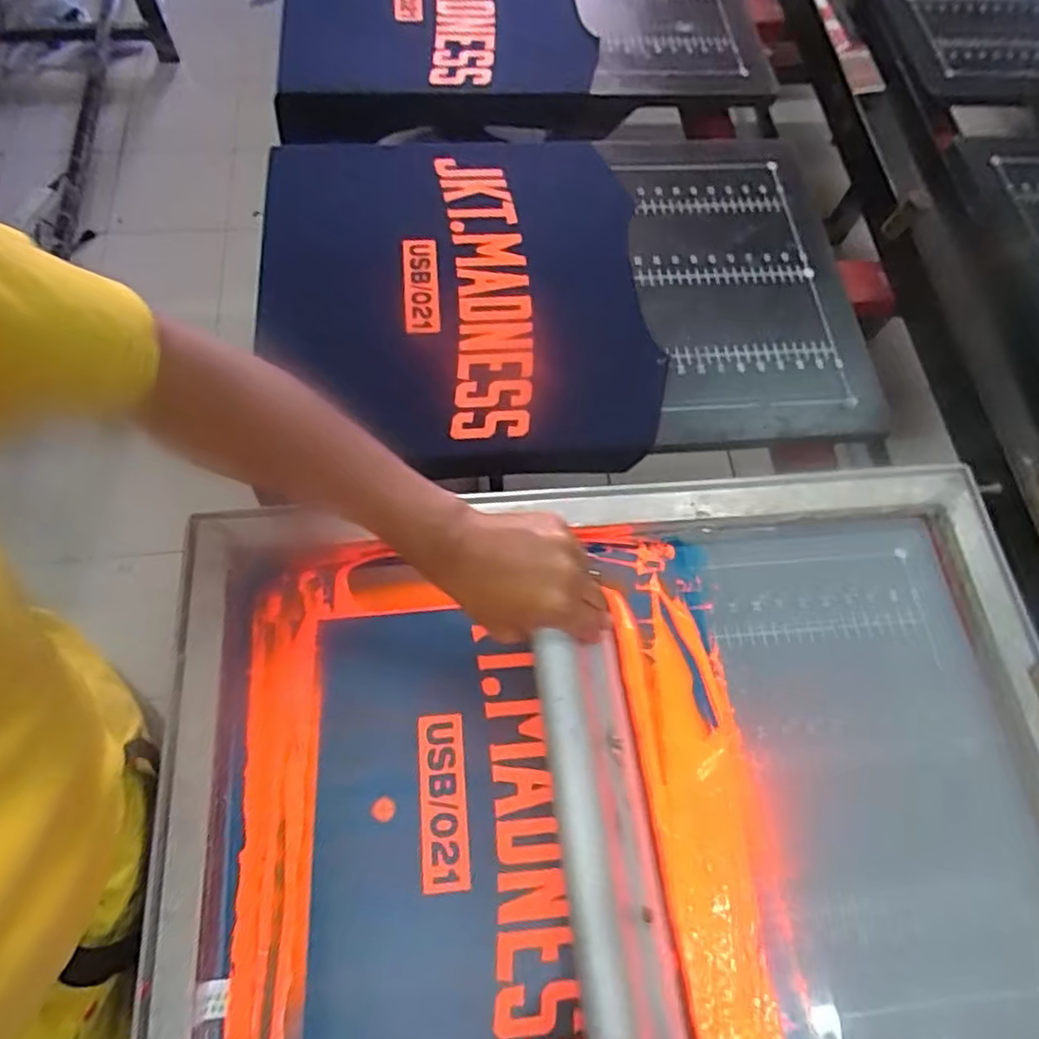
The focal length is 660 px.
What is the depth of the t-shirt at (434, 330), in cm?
67.1
